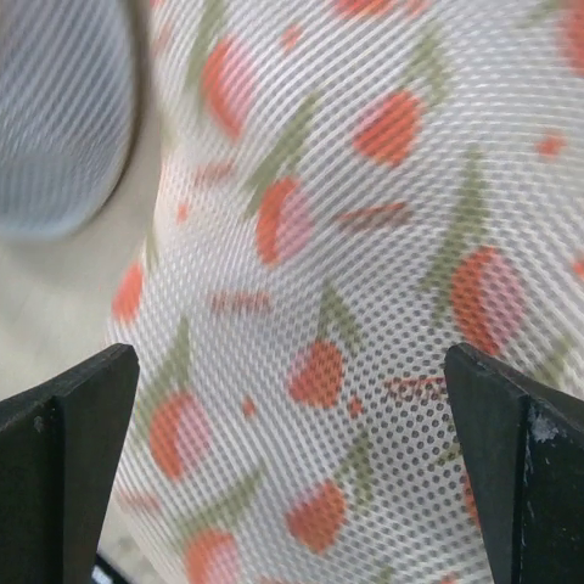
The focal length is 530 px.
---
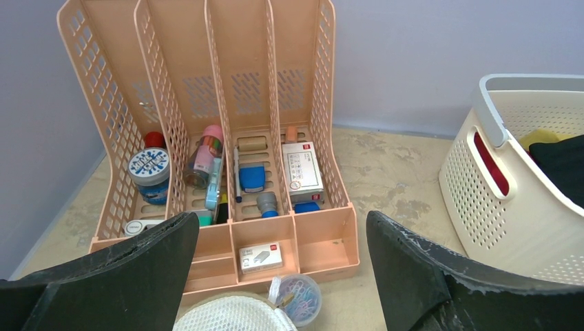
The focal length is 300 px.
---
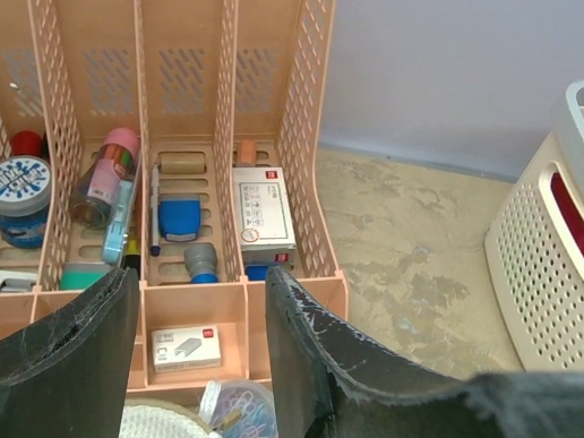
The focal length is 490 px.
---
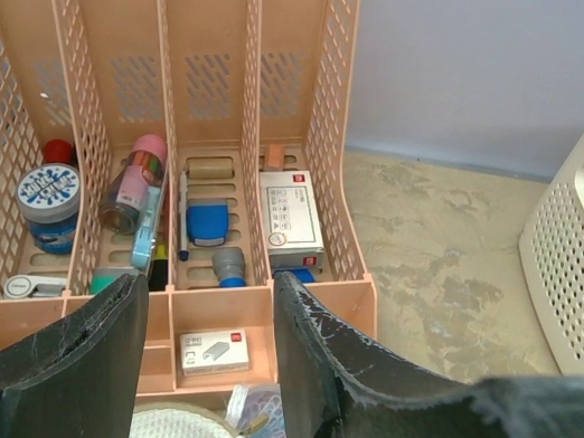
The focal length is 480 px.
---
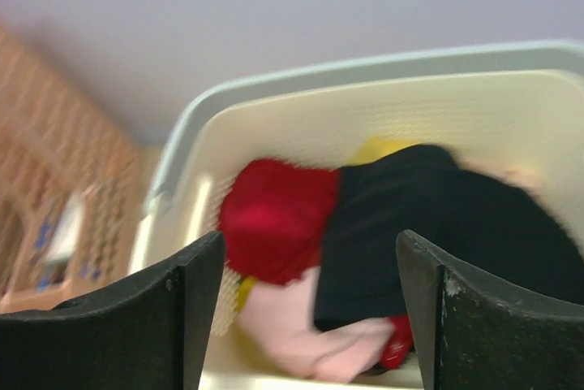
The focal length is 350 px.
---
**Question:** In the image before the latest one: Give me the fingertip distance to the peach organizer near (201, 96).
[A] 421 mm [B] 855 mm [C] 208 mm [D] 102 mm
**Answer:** A

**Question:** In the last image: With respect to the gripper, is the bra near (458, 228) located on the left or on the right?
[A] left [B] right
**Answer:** B

